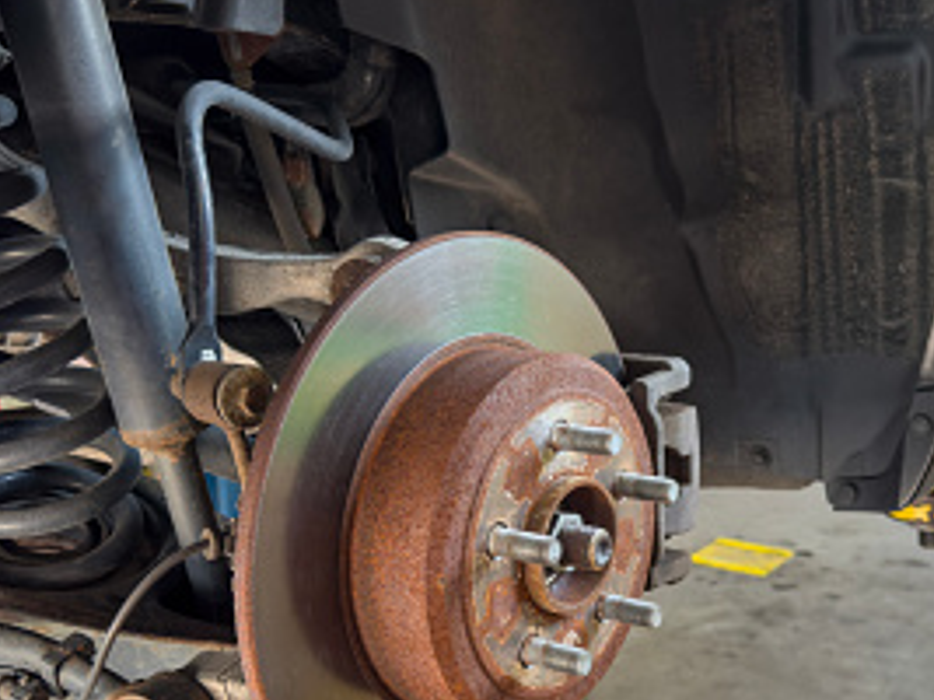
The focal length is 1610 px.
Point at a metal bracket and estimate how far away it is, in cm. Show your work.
Location: (666, 453)
Opposite edges: (659, 358), (676, 582)
Size in the image = √((676 - 659)² + (582 - 358)²) = 225 px
Physical size ≈ 13.6 cm
Depth = focal length · physical size / size in the image = 1610 · 13.6 / 225 = 97.3 cm
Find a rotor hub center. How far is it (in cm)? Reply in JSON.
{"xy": [498, 533], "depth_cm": 78.1}
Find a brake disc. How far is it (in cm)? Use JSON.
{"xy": [439, 530], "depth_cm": 76.8}
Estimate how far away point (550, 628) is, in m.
0.83
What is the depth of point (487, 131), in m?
1.18
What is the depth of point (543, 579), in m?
0.80
